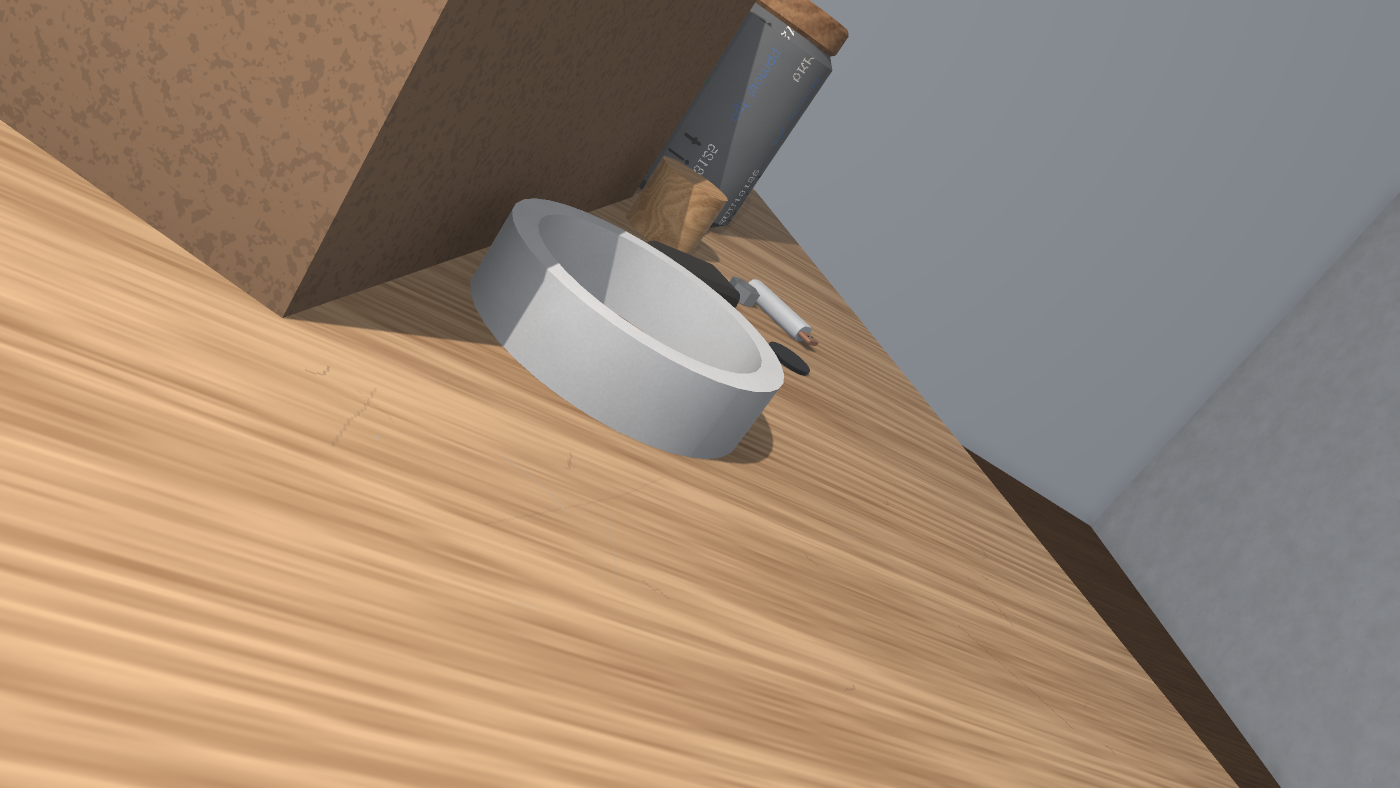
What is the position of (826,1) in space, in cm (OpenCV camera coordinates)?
(38.4, -119.2, 303.6)

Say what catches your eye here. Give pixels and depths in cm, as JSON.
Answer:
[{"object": "coin", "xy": [790, 359], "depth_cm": 40.6}]

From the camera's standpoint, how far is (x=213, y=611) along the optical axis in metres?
0.13

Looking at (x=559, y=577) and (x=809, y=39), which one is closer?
(x=559, y=577)

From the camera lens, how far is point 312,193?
0.649 ft

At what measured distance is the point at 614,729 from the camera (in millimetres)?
162

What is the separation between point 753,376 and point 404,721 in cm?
15.9

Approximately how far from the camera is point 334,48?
0.19 metres

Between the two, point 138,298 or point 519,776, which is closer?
point 519,776

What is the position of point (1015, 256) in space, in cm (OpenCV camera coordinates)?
(106.2, -46.3, 336.5)

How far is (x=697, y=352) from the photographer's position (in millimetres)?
326

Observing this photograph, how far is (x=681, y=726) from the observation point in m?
0.17

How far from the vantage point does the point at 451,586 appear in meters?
0.17

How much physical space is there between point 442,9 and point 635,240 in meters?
0.14

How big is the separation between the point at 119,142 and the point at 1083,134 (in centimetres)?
338.6

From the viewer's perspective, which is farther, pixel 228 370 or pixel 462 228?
pixel 462 228

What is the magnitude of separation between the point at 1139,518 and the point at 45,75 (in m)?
3.82

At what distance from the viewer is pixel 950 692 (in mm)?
246
